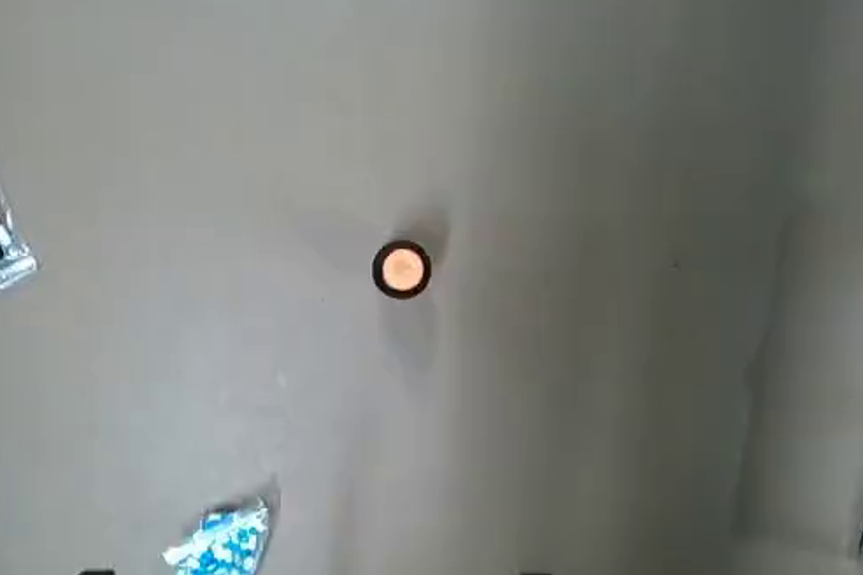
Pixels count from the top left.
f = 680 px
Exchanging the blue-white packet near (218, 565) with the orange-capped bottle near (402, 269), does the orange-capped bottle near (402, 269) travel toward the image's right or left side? left
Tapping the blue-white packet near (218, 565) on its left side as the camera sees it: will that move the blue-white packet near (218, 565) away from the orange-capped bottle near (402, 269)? no
